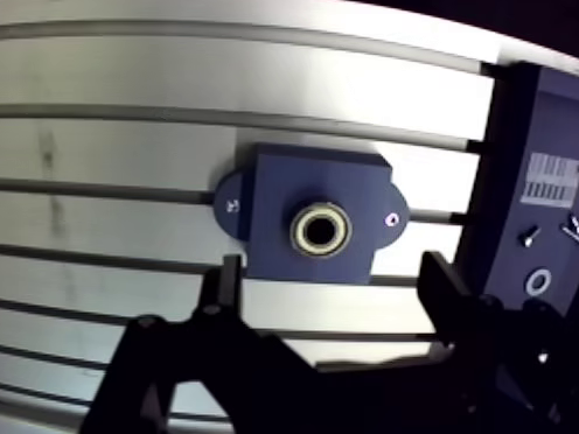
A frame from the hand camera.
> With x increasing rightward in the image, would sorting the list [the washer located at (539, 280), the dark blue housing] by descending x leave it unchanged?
yes
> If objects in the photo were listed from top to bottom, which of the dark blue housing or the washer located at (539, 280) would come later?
the washer
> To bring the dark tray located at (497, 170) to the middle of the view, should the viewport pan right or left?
right
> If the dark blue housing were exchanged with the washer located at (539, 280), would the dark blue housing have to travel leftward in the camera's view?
no
